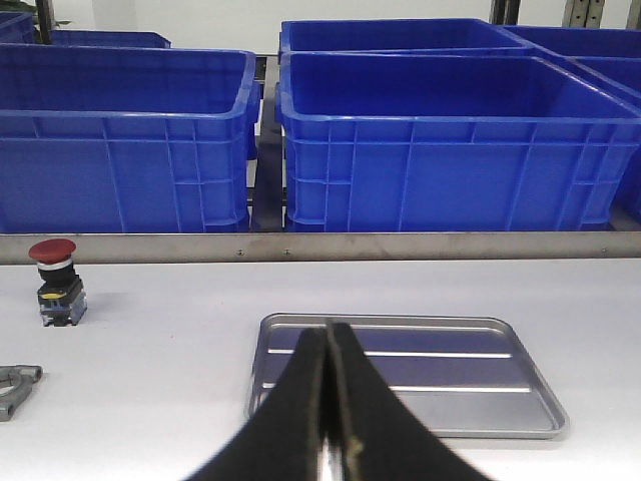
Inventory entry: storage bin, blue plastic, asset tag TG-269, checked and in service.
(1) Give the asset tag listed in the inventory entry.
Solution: TG-269
(2) Straight-line distance, pixel (453, 466) to the spot at (502, 345) (cm)? Return JSON.
Solution: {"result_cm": 42.6}
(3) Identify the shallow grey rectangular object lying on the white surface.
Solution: It is a shallow grey tray.
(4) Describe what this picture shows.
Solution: A white work surface holds a shallow grey tray, a small dark object with a red top and a grey item at the left edge, with large blue bins behind and a blurry dark gripper in the foreground.
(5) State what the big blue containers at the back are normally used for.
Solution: They are normally used for storing or carrying items.
(6) Am I right that pixel (178, 349) is closer to the camera than pixel (414, 290), or not? Return JSON.
Solution: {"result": true}
